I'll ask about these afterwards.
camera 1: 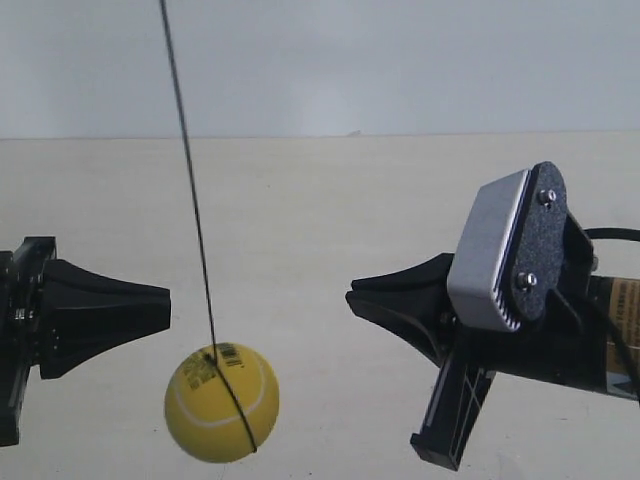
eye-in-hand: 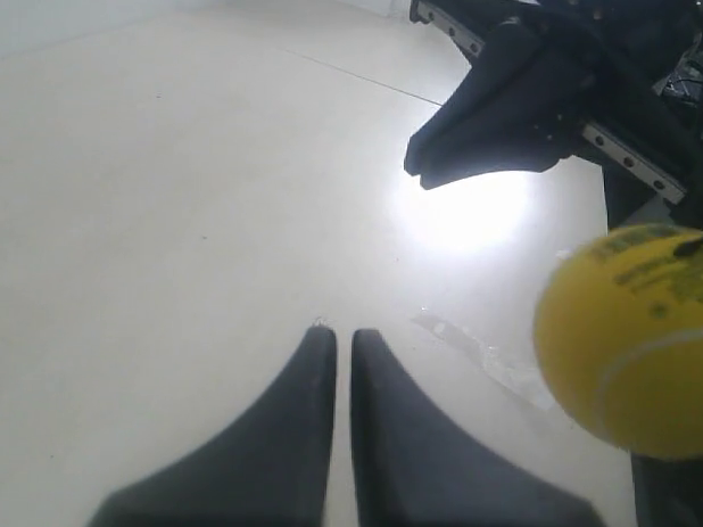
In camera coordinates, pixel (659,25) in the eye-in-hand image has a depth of 22.4 cm.
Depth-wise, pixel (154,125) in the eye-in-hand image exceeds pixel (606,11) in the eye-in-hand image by 36.1 cm.
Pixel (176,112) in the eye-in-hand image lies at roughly 62.2 cm from the camera.
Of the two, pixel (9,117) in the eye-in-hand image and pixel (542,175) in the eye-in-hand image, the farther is pixel (542,175) in the eye-in-hand image.
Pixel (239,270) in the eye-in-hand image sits 43.3 cm from the camera.
